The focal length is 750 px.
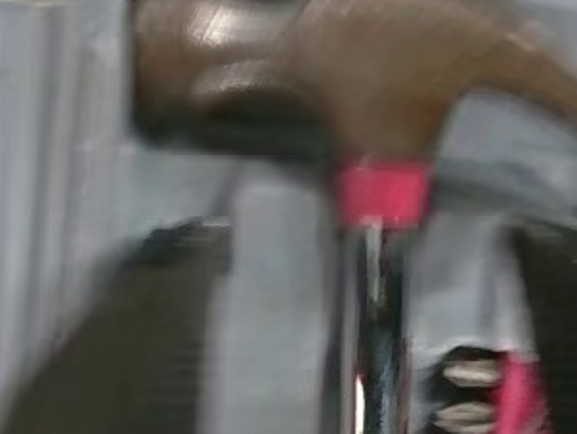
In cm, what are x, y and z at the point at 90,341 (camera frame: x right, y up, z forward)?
(-1.9, -1.2, 7.3)

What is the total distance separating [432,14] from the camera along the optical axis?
4.17 inches

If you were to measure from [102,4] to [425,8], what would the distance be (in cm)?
4.5

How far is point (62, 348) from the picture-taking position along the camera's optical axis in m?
0.072

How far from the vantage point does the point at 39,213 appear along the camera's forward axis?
104 mm

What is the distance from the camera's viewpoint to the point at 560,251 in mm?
85

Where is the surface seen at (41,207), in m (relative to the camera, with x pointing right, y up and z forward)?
(-0.034, 0.001, 0.104)

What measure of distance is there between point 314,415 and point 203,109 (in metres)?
0.049

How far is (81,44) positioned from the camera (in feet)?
0.331

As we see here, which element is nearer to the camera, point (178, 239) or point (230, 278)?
point (178, 239)

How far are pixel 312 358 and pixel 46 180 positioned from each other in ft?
0.153

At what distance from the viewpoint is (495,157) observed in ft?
0.394

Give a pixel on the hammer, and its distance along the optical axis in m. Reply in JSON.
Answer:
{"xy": [352, 73], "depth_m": 0.107}

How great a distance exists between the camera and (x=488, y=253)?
0.115 meters

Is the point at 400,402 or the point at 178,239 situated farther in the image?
the point at 400,402

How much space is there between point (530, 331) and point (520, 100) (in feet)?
0.119

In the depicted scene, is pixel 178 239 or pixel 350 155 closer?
pixel 178 239

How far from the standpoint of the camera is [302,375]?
11.6 cm
